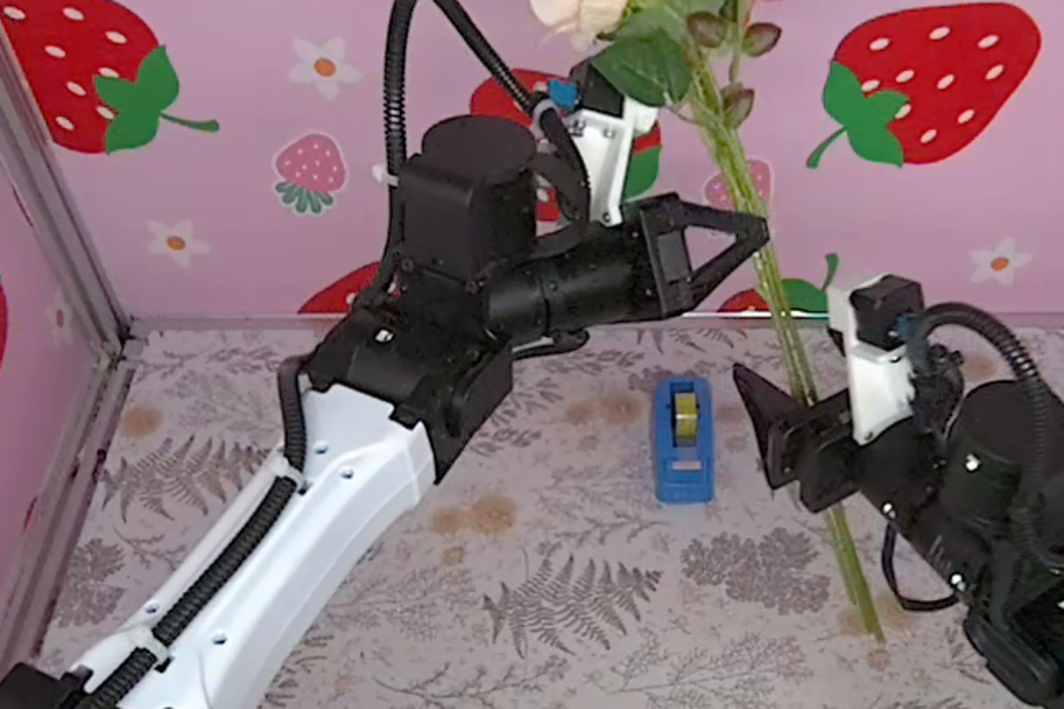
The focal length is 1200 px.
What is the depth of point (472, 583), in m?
1.039
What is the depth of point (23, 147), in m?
1.064
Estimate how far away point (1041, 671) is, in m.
0.590
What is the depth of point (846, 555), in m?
0.794
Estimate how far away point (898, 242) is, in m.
1.198
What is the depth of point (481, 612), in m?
1.018
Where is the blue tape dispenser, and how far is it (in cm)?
(686, 408), 108.5 cm
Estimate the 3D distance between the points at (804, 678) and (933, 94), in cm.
52.6
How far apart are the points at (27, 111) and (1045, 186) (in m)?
0.938
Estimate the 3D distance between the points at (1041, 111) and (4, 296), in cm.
94.9
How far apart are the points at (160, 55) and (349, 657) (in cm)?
54.3
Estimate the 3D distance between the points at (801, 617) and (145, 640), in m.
0.648
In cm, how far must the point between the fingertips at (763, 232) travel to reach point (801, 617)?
41.4
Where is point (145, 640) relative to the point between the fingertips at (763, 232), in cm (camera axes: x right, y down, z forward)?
-27.2, 20.1, -24.4
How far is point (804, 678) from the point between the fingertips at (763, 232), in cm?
42.1
